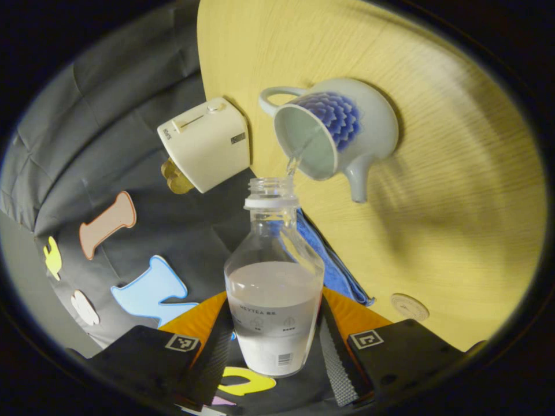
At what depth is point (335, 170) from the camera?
0.109 metres

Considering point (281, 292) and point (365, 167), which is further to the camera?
point (365, 167)

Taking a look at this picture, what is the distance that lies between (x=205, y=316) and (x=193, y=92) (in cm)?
58.4

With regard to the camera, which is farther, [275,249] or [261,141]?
[261,141]

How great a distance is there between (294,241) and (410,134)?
5.12 inches

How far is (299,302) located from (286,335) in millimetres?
30

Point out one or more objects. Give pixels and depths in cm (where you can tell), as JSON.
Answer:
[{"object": "clear plastic water bottle", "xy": [273, 289]}, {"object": "blue cloth", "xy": [329, 260], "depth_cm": 40.6}, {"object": "wooden table", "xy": [448, 190]}, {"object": "teapot", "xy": [332, 134], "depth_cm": 9.2}, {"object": "cream toaster", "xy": [205, 144], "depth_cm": 29.5}, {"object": "round coaster", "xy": [409, 306], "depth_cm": 22.0}]

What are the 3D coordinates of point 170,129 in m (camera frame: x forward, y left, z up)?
(0.268, 0.192, 0.164)

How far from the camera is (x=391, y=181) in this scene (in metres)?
0.158

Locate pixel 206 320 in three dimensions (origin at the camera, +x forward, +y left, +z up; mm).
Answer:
(85, 41, -76)

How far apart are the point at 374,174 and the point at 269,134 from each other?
20.6 cm

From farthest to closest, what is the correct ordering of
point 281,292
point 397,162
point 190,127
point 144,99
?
1. point 144,99
2. point 190,127
3. point 397,162
4. point 281,292

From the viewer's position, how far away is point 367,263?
304 mm

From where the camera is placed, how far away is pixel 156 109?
348 millimetres

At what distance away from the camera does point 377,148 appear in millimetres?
105

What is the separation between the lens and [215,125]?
0.943 feet

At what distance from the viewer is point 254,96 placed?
24.5 cm

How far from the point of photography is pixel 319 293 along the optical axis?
0.102m
